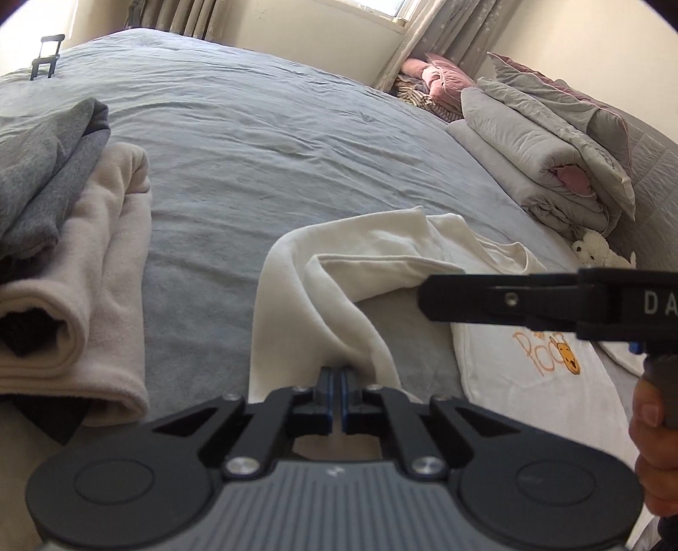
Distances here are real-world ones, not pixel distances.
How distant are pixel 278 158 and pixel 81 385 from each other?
1.077ft

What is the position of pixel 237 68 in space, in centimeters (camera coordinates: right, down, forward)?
(-26.4, -62.3, 66.2)

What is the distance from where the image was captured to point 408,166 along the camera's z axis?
529 mm

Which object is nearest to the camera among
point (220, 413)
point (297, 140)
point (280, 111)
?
point (220, 413)

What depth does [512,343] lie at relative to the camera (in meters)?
0.280

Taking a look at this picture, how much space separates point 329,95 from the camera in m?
0.736

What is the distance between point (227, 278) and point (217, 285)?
0.010 metres

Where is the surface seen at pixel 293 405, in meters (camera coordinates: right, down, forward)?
(-0.013, 0.034, 0.096)

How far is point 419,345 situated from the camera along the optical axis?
0.757 ft

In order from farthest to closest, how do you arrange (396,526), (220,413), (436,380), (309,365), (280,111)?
(280,111)
(436,380)
(309,365)
(220,413)
(396,526)

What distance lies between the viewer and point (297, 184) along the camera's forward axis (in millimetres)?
322

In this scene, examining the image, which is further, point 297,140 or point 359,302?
point 297,140

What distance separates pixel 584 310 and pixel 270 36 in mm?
2524

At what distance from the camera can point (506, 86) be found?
32.91 inches

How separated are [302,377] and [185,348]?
6.7 centimetres

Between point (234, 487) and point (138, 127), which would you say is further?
point (138, 127)

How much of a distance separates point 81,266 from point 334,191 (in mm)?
284

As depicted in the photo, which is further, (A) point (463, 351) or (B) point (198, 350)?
(A) point (463, 351)

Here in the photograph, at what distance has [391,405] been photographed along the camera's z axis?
91 millimetres

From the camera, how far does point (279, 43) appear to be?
1714 mm

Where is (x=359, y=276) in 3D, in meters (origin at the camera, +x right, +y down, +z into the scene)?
(0.017, -0.015, 0.216)

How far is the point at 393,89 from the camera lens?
6.316 feet

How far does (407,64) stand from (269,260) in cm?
228.2
